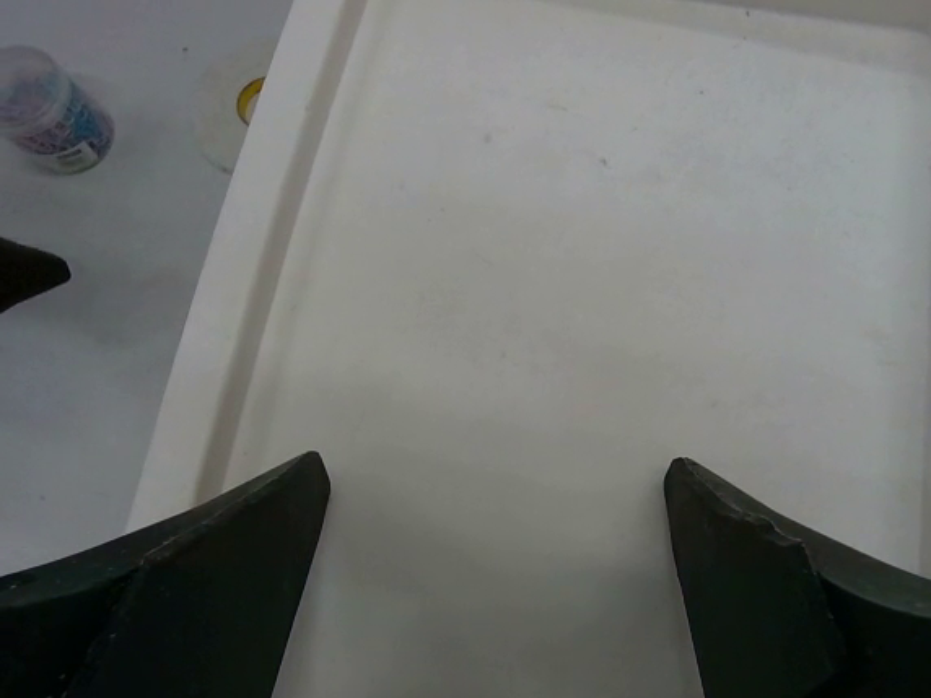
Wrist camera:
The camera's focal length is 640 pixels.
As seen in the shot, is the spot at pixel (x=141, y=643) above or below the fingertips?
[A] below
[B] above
A
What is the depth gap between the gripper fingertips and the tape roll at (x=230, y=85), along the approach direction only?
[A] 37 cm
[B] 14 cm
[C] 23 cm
A
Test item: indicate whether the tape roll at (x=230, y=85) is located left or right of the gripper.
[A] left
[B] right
A
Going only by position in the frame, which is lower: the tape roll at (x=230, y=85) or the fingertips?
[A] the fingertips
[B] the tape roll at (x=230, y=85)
A
